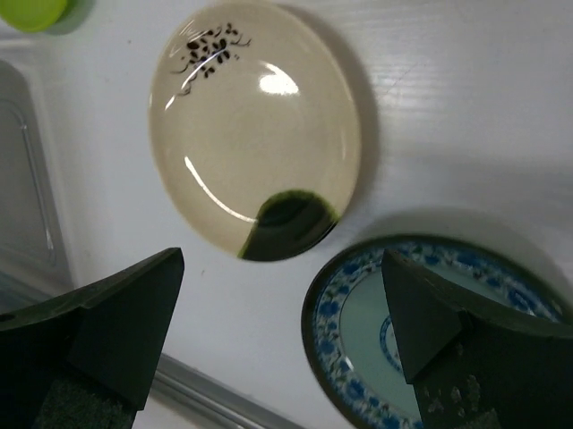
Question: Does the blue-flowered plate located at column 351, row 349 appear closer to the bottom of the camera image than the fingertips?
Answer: yes

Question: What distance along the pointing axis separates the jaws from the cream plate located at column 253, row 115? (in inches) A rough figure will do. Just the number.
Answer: 4

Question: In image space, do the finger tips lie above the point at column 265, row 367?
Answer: yes

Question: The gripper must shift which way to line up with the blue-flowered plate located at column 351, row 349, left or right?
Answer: right

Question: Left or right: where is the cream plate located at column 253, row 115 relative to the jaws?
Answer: left

